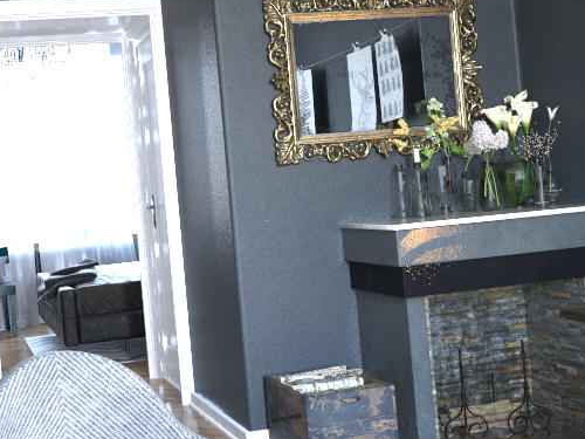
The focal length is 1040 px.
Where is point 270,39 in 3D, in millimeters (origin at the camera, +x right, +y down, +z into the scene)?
(-100, -820, 4713)

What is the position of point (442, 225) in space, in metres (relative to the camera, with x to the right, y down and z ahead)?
(0.61, 0.02, 4.31)

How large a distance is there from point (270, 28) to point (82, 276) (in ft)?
11.5

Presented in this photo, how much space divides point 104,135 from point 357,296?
19.0 ft

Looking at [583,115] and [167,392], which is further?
[167,392]

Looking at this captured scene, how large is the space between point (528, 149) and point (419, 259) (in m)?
0.91

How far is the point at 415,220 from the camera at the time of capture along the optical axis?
14.7 ft

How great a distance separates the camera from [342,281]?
15.8 feet

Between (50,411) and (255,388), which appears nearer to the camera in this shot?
(50,411)

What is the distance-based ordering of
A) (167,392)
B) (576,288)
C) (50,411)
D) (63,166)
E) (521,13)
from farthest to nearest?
1. (63,166)
2. (167,392)
3. (521,13)
4. (576,288)
5. (50,411)

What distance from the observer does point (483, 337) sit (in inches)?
197

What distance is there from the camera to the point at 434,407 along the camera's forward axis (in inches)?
173

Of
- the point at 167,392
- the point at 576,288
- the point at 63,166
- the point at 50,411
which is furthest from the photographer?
the point at 63,166

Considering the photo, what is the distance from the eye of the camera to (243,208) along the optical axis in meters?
4.68

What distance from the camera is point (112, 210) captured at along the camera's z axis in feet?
33.3

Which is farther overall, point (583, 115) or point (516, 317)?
point (516, 317)

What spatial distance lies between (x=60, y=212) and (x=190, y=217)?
4825 mm

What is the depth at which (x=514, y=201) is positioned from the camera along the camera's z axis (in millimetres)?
4819

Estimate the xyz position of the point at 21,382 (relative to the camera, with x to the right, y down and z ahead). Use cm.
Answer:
(-64, 39, 243)

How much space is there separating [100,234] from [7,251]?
2.99ft

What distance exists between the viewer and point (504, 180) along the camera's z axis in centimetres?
478

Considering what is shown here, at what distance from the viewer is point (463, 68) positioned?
4994mm

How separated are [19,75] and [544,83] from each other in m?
6.29
